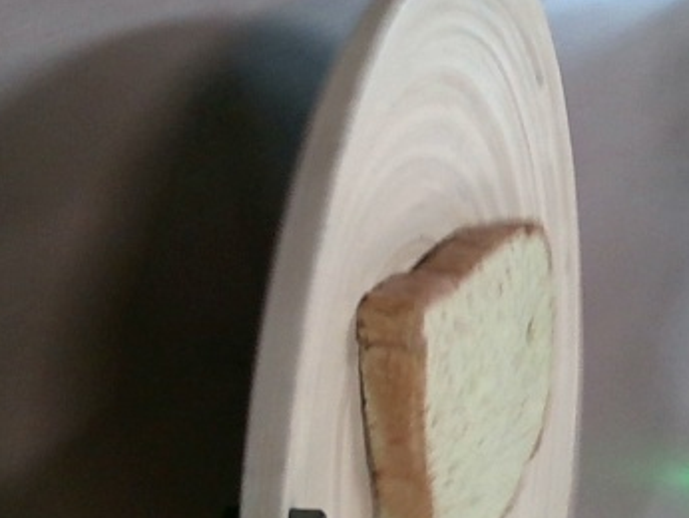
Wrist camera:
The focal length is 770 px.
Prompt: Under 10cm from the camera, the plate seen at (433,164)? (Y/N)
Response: N

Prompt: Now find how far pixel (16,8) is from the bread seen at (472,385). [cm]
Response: About 16.5cm

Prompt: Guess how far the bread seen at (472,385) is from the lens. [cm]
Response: About 24.2cm

